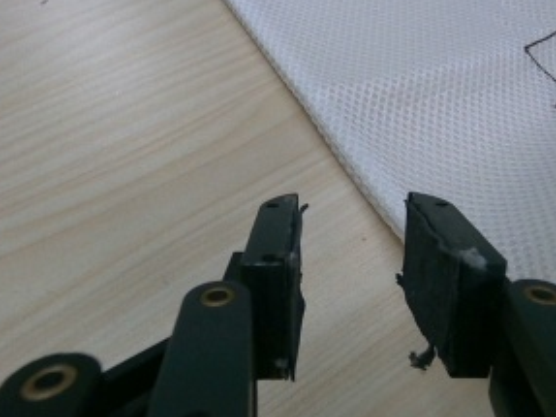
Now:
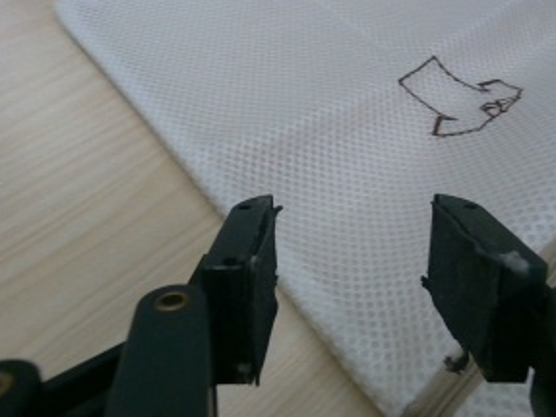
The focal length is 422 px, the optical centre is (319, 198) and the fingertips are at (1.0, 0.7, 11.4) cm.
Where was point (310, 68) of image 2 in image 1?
[433, 23]
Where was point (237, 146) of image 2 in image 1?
[357, 89]
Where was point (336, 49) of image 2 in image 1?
[460, 7]
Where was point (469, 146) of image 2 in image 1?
out of view
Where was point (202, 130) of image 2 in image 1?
[322, 69]
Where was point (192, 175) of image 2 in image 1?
[311, 112]
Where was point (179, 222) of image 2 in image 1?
[288, 150]
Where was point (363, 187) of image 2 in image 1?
[479, 148]
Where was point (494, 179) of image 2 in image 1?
out of view
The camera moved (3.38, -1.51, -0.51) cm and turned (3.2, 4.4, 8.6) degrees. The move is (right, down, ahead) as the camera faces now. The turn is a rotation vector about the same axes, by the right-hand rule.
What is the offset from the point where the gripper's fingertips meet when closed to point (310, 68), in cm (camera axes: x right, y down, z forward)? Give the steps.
Match in image 1: (433, 23)
Lens distortion: small
Corrected for the turn = (433, 23) rotated by (-3.2, -4.4, -8.6) degrees = (372, 40)
Parallax in x = 372 - 310 = 62 px
Pixels from centre = 372 - 319 = 53 px
Depth = (focal length · move right - pixels from centre · move ahead) / parallax = (422 · 3.38 - 53 · (-0.51)) / 62 = (1426.36 - (-27.03)) / 62 = 1453.39 / 62 = 23.4 cm
Right of the camera = (x - centre x) · depth / focal length = (310 - 319) · 23.4 / 422 = -0.5 cm
Down from the camera = (y - centre y) · depth / focal length = (68 - 198) · 23.4 / 422 = -7.2 cm
Offset = (right, down, depth) - fingertips = (-0.5, -7.2, 23.4) - (1.0, 0.7, 11.4) = (-1.5, -7.9, 12.0) cm
Between the fingers? no
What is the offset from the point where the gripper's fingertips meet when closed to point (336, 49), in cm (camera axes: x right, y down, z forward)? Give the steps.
Match in image 1: (460, 7)
Lens distortion: small
Corrected for the turn = (460, 7) rotated by (-3.2, -4.4, -8.6) degrees = (395, 22)
Parallax in x = 395 - 336 = 59 px
Pixels from centre = 395 - 319 = 76 px
Depth = (focal length · move right - pixels from centre · move ahead) / parallax = (422 · 3.38 - 76 · (-0.51)) / 59 = (1426.36 - (-38.76)) / 59 = 1465.12 / 59 = 24.8 cm
Right of the camera = (x - centre x) · depth / focal length = (336 - 319) · 24.8 / 422 = 1.0 cm
Down from the camera = (y - centre y) · depth / focal length = (49 - 198) · 24.8 / 422 = -8.8 cm
Offset = (right, down, depth) - fingertips = (1.0, -8.8, 24.8) - (1.0, 0.7, 11.4) = (0.0, -9.5, 13.4) cm
Between the fingers? no
